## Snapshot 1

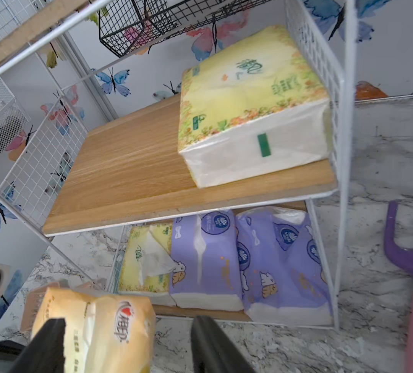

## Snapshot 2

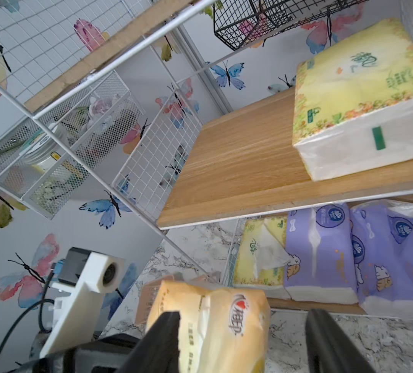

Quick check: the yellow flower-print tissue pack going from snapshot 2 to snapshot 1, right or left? left
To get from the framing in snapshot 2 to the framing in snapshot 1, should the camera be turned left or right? right
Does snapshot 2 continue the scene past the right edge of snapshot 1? no
